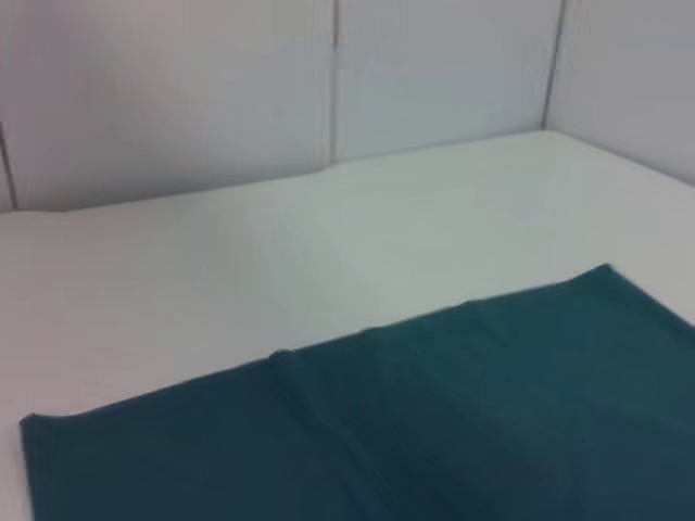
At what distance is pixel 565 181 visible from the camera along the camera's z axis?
855 mm

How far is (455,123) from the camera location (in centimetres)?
95.2

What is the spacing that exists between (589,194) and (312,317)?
434mm

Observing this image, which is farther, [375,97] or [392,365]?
[375,97]

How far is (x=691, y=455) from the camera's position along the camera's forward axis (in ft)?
1.431

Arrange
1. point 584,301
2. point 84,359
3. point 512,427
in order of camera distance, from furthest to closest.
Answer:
point 584,301
point 84,359
point 512,427

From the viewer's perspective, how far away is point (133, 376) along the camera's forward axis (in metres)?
0.496

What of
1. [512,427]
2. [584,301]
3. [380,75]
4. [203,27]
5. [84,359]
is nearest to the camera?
[512,427]

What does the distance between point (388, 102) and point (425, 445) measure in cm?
56.7

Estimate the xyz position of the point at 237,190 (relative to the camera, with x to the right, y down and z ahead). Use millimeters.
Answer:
(-125, -91, 803)

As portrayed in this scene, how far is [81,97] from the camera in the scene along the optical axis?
2.333 ft

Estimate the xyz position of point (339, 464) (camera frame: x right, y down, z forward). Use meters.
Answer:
(-0.001, 0.126, 0.419)

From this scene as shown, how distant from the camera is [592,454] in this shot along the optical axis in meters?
0.433

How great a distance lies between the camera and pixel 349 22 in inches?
31.69

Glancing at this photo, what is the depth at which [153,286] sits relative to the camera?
1.996 feet

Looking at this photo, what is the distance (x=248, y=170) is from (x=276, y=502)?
0.516m

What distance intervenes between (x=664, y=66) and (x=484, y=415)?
61.5cm

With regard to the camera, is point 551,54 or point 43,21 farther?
point 551,54

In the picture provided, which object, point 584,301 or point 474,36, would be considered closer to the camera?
point 584,301

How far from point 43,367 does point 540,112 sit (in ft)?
2.636

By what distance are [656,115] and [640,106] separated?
2.6cm

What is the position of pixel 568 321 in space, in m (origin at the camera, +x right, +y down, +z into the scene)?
(0.192, 0.048, 0.562)

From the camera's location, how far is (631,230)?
73.6 cm
